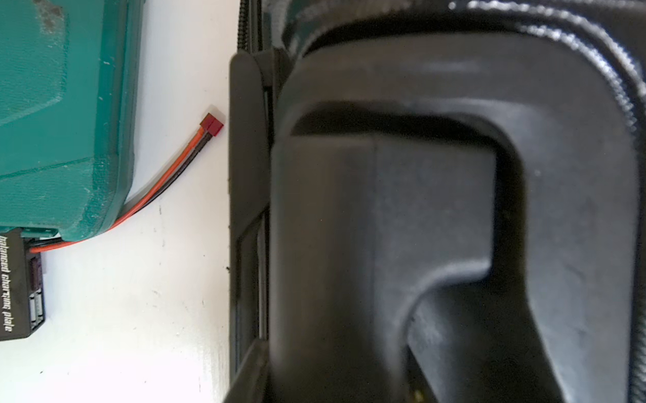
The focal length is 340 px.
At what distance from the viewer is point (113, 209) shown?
0.695 feet

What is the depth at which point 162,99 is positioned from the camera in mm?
236

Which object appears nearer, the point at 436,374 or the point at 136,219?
the point at 436,374

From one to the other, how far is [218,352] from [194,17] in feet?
0.754

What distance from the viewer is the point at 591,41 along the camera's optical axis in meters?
0.059

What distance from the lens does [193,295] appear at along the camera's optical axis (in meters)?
0.263

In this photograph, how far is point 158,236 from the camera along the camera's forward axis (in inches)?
9.87

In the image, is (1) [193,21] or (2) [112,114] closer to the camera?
(2) [112,114]

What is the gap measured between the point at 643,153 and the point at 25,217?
24.9 centimetres

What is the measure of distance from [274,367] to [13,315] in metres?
0.240

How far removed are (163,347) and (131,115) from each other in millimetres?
156

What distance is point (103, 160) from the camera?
0.191m

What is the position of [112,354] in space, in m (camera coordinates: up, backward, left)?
(-0.099, -0.257, 0.147)

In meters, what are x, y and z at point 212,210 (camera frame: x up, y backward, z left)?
(-0.005, -0.256, 0.081)

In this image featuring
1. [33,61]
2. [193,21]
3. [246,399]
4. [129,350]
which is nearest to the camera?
[246,399]

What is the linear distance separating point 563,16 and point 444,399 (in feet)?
0.272

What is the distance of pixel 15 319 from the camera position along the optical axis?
0.740 feet

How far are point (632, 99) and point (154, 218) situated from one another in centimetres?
25.8

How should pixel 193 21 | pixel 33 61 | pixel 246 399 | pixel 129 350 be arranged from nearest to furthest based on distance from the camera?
pixel 246 399, pixel 33 61, pixel 193 21, pixel 129 350

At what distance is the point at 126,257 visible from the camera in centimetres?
24.8

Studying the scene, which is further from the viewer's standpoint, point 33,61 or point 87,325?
point 87,325

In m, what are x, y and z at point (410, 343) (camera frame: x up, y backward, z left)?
(-0.032, -0.088, -0.022)

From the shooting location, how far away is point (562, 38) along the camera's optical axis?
0.058m
